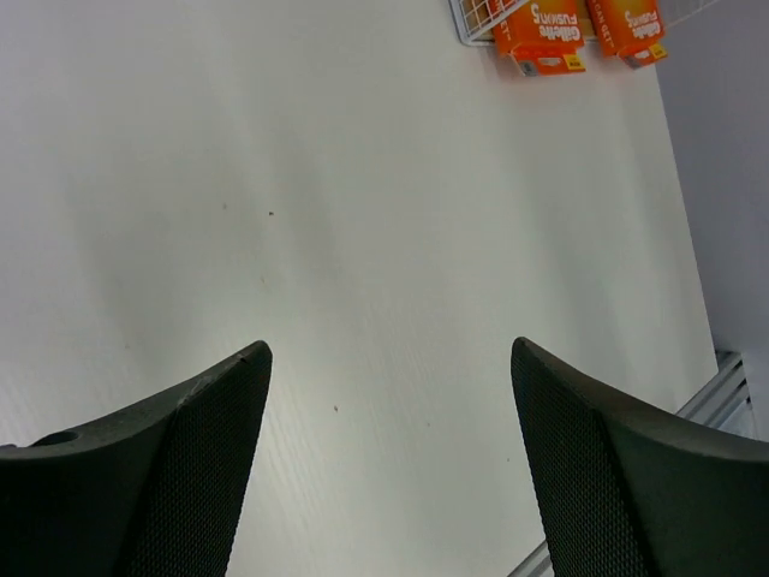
Operator: gripper has to go right for the orange pack seen at column 541, row 35? Return a boolean.
Robot: true
Operator: Quick one: depth of the orange pack seen at column 541, row 35? Round it.
Robot: Maybe 41cm.
